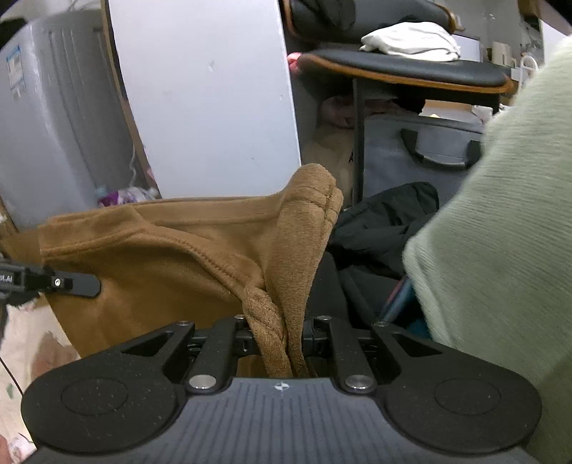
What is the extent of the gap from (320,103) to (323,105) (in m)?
0.03

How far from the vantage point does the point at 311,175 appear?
0.11 meters

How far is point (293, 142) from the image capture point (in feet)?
1.15

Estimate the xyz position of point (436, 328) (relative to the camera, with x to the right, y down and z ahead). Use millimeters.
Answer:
(56, 31, 83)

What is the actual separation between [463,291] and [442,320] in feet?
0.05

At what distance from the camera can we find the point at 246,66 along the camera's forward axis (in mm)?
285

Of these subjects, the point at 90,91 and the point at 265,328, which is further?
the point at 90,91

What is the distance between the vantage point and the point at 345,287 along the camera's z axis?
0.38 meters

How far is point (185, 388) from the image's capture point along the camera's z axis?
0.172ft

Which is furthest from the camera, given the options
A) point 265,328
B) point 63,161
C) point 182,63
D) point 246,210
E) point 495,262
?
point 63,161

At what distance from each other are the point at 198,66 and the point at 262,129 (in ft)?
0.42

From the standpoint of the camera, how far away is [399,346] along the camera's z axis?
0.228 ft

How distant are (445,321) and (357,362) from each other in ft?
0.14

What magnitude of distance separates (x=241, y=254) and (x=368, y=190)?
0.44 m

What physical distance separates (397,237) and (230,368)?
0.37m

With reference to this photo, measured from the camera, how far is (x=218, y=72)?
28.9 centimetres

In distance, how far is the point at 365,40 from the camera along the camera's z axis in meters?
0.50

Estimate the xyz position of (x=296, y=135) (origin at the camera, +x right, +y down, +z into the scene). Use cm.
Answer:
(1.8, -14.7, 34.5)

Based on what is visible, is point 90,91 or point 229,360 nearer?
point 229,360

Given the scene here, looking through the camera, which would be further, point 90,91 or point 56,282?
point 90,91

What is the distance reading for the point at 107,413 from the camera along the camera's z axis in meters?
0.04

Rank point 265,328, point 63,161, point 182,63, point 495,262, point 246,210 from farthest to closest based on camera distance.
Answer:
point 63,161 → point 182,63 → point 246,210 → point 265,328 → point 495,262

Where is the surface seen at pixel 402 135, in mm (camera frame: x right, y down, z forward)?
(240, -219, 474)
